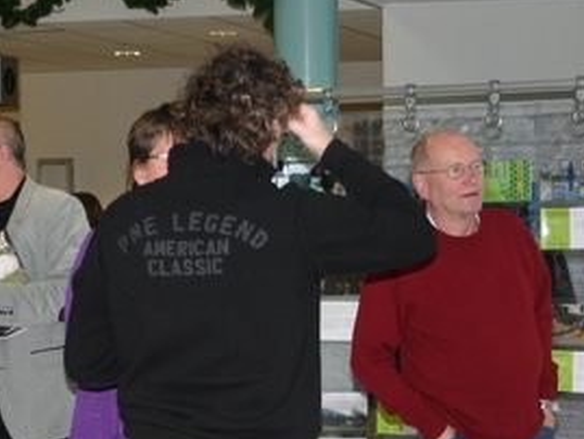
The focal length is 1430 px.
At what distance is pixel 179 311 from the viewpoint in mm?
2570

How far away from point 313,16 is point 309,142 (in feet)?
12.2

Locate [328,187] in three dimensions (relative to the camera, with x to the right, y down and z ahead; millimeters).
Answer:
(134, -115, 5261)

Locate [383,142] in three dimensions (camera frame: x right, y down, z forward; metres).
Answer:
(0.34, -0.29, 5.34)

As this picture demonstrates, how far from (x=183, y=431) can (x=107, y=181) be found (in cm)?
1173

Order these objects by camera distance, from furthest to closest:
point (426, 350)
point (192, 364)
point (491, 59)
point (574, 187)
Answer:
point (491, 59), point (574, 187), point (426, 350), point (192, 364)

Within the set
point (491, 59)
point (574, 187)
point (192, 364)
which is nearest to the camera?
point (192, 364)

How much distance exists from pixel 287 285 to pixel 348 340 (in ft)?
9.45

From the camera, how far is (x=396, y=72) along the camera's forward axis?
8.63 m

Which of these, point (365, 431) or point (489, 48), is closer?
point (365, 431)

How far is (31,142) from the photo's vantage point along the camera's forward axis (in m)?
14.5

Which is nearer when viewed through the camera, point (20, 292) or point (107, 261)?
point (107, 261)

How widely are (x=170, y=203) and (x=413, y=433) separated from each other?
116 inches

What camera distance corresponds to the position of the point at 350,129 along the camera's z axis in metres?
5.39

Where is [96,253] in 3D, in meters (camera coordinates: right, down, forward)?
(-0.38, 0.07, 2.75)

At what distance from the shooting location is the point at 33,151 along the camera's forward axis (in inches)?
573

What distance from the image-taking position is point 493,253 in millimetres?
3700

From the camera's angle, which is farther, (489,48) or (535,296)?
(489,48)

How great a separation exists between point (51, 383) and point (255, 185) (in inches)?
56.6

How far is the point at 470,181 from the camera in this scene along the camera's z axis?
3680mm

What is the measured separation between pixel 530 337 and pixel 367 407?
1.79 meters

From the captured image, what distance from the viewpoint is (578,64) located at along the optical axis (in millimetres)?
8530

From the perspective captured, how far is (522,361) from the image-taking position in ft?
11.9
